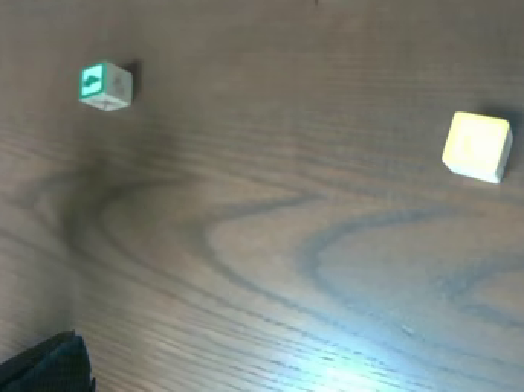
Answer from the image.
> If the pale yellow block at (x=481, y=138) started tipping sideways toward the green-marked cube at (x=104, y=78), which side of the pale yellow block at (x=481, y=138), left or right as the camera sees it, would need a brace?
left
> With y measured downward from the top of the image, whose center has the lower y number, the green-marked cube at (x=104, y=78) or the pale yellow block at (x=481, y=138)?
the green-marked cube
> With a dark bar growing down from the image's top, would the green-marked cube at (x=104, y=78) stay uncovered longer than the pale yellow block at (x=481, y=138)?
no
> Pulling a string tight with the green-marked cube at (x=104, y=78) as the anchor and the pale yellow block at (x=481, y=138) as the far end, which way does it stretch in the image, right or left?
right
